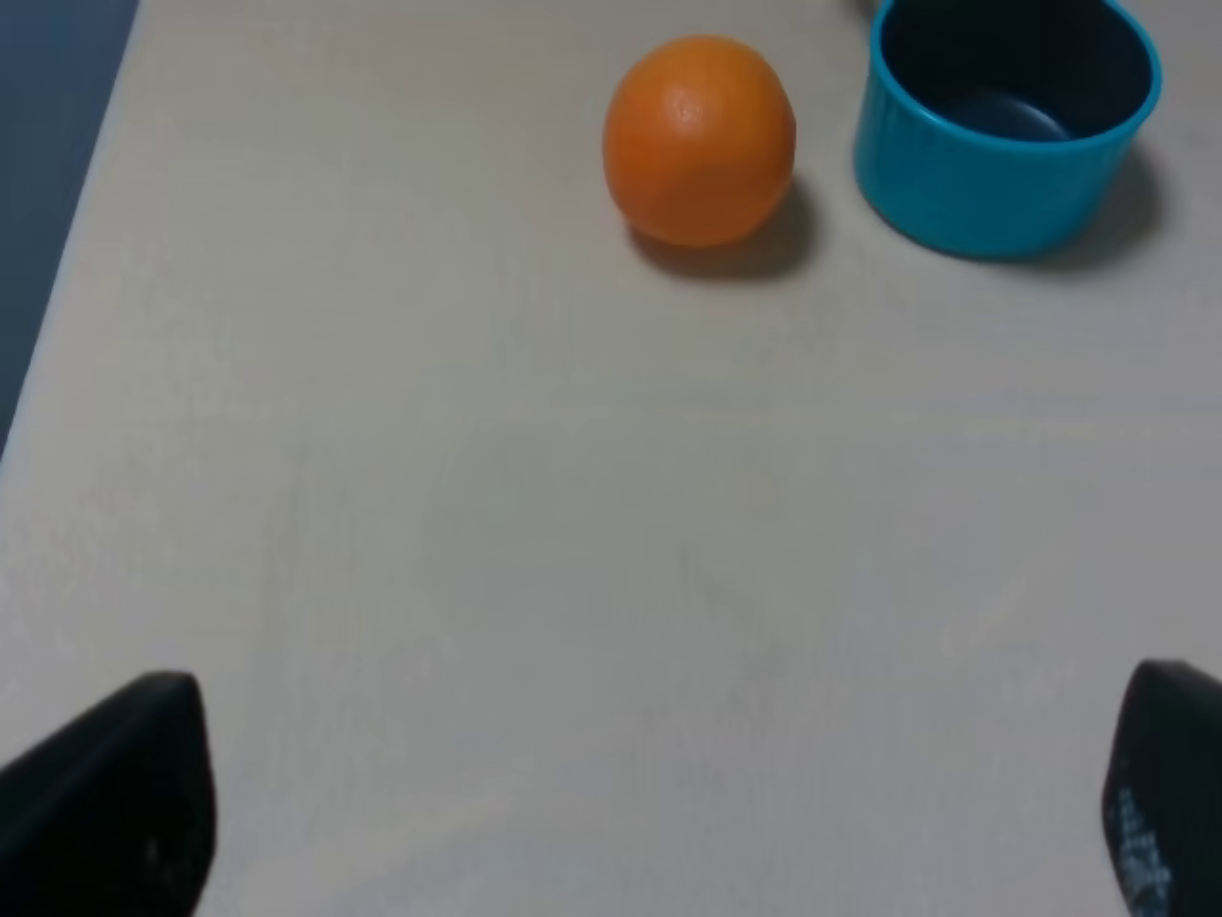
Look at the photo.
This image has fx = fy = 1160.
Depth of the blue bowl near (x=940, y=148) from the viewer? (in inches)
15.7

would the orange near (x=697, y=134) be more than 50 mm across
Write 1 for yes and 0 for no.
1

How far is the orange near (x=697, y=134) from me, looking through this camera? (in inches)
15.0

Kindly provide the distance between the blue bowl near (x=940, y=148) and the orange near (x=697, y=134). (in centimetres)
8.5

